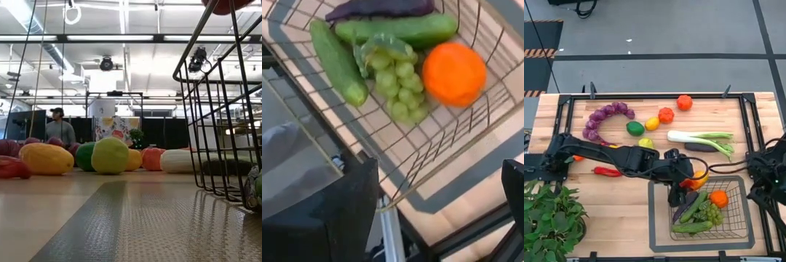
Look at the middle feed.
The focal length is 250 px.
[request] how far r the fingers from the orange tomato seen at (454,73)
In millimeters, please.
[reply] Around 177mm.
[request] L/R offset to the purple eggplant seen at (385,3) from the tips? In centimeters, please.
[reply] 5.6cm to the left.
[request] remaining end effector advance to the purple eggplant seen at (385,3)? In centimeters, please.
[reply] Around 24.7cm.
